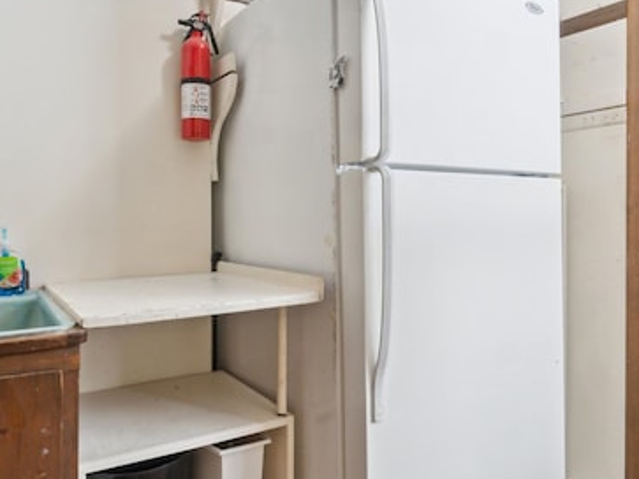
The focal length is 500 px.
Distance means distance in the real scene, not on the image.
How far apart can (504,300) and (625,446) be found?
1.20m

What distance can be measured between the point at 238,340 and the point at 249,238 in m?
0.34

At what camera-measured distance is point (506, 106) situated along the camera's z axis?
1382mm

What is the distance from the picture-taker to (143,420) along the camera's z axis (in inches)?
50.4

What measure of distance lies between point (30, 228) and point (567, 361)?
7.25 feet

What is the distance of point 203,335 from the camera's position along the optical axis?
171 cm

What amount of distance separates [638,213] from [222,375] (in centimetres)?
168

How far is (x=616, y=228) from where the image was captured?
2.12m

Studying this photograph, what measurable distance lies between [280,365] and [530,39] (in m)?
1.13

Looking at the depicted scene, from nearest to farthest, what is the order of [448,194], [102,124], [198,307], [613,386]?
[198,307]
[448,194]
[102,124]
[613,386]

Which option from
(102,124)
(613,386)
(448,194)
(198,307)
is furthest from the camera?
(613,386)

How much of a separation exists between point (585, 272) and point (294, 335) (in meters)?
1.48

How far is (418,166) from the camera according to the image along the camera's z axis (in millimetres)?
1205

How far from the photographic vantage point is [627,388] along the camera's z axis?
209 cm

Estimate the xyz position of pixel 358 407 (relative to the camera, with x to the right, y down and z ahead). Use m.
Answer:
(0.08, 0.38, 1.15)

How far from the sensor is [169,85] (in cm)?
164

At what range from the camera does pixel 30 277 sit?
4.58 ft

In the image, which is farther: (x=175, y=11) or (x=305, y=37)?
(x=175, y=11)

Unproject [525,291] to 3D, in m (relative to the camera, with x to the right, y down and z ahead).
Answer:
(0.56, 0.14, 1.44)

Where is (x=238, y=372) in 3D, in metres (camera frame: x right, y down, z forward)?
(-0.27, 0.44, 1.64)

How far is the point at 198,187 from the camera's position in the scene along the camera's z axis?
170 centimetres

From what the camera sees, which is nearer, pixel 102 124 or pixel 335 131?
pixel 335 131

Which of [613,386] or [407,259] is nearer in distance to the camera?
[407,259]
